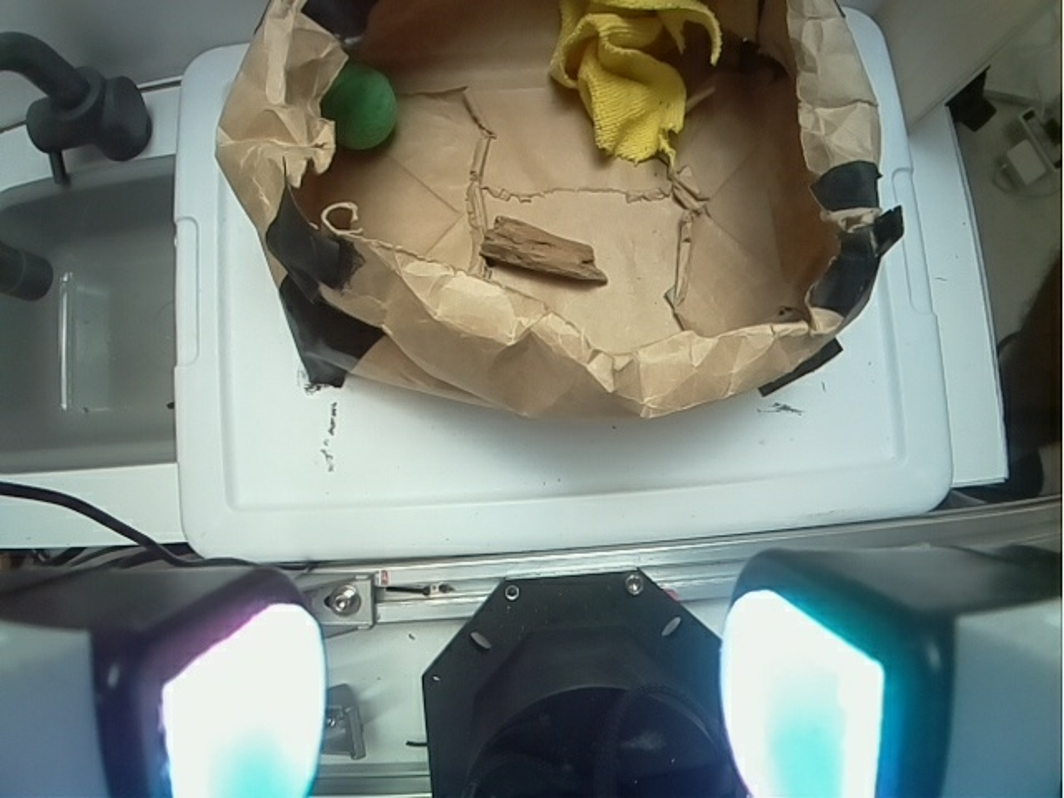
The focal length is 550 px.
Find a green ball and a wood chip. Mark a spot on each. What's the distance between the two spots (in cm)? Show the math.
Green ball: at (358, 105), depth ≈ 26.5 cm
Wood chip: at (542, 255), depth ≈ 28.3 cm
Difference in the image plane ≈ 11.6 cm
Depth difference = 28.3 − 26.5 = 1.8 cm
Total distance = √(difference in the image plane² + depth difference²) = √(11.6² + 1.8²) = 11.7 cm
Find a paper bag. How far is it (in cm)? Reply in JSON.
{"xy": [501, 341], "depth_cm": 18.0}
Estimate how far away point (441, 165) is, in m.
0.296
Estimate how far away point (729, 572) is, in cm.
28.2
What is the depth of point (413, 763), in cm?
27.9
